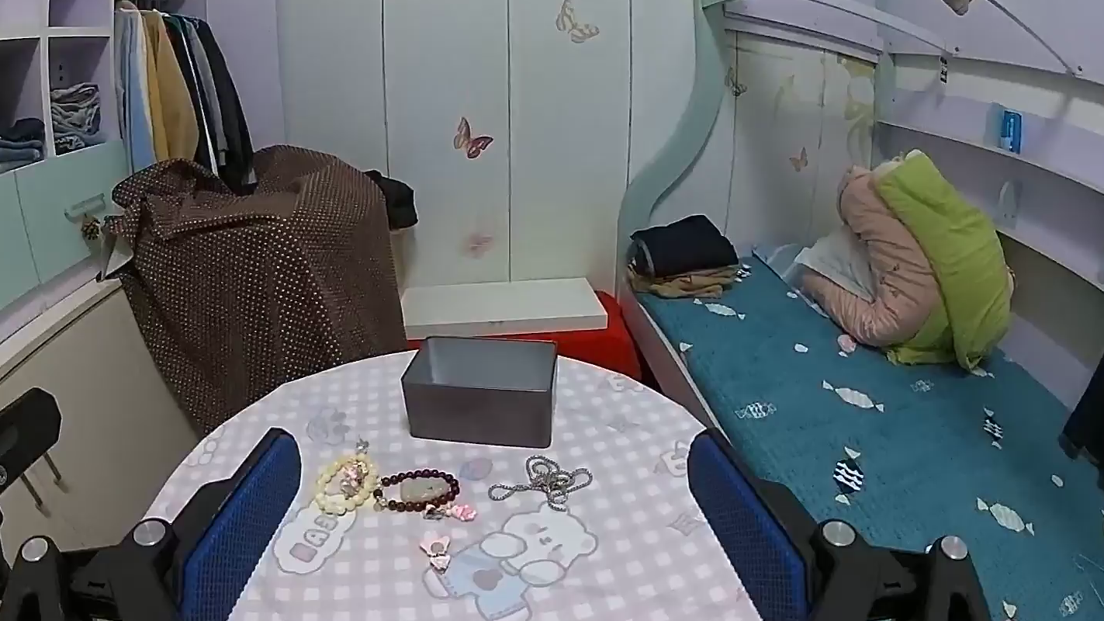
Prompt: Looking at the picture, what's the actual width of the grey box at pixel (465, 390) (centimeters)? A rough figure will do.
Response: Roughly 14 cm.

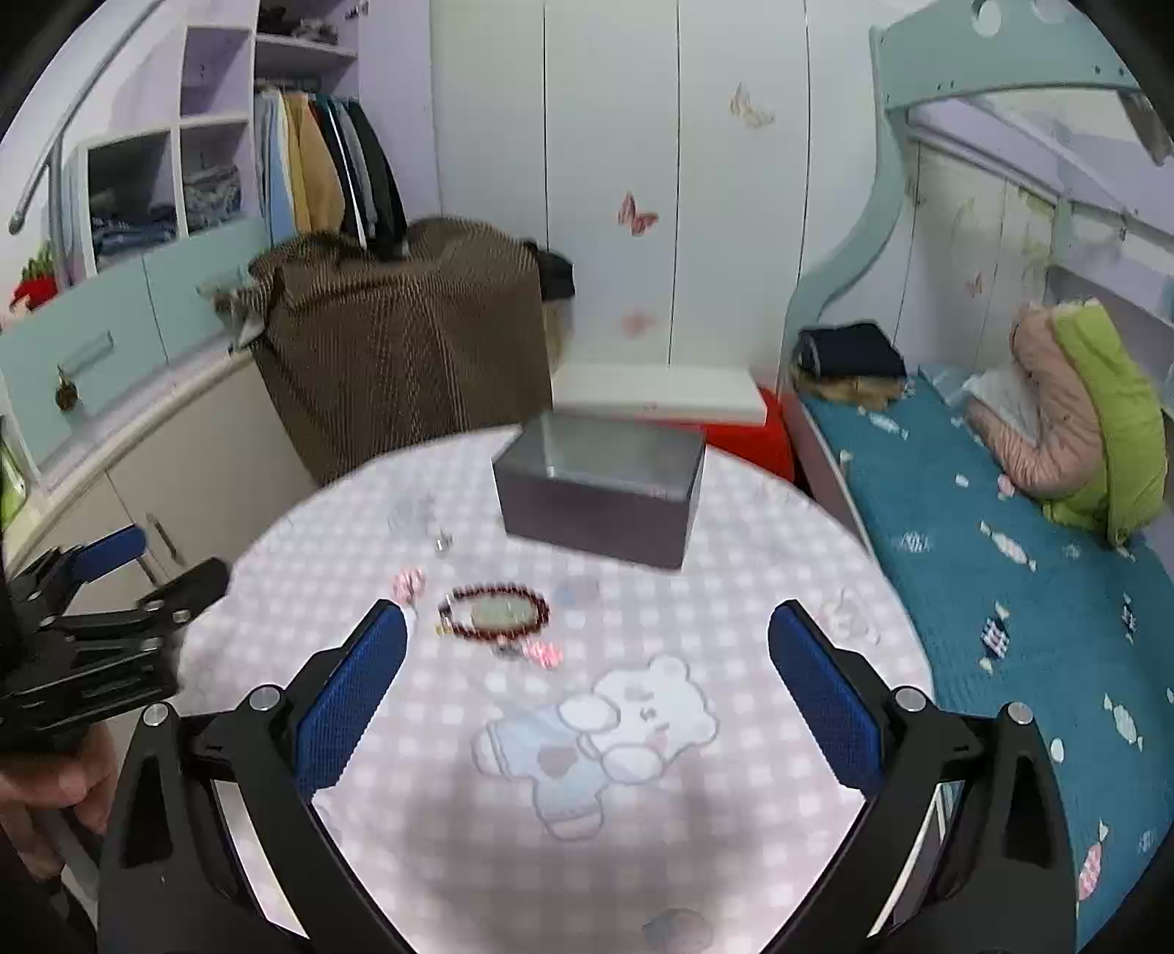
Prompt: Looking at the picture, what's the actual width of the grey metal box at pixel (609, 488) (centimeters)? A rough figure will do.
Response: Roughly 15 cm.

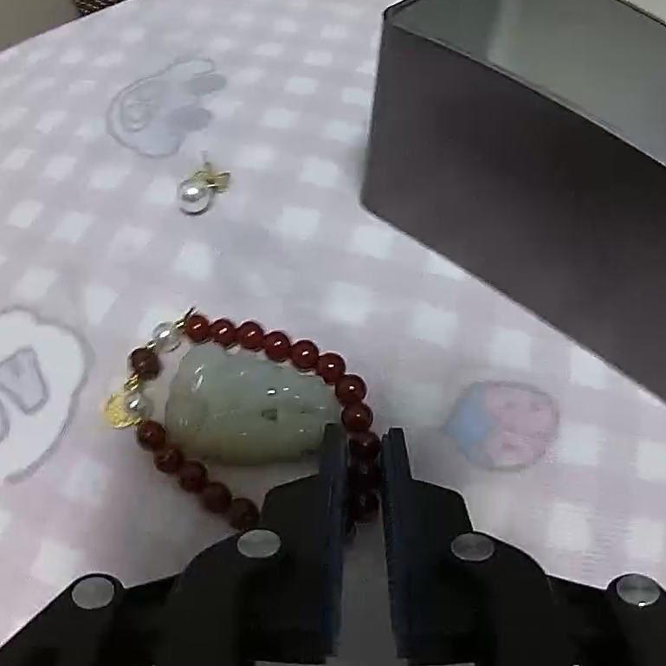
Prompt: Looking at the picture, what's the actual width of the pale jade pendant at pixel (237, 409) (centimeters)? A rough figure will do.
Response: Roughly 3 cm.

